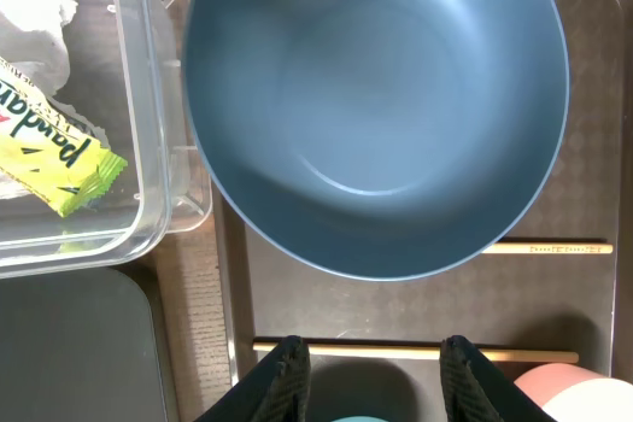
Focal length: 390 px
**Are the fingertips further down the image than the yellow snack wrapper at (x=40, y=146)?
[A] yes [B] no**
A

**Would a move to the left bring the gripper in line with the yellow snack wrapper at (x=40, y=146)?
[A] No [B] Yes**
B

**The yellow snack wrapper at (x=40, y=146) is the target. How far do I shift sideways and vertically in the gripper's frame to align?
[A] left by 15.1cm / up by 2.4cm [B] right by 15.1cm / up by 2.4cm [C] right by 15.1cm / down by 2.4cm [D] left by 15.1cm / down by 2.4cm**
A

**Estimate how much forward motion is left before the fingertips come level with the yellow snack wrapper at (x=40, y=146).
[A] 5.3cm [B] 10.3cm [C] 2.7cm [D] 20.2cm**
B

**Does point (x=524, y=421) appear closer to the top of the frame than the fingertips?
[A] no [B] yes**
A

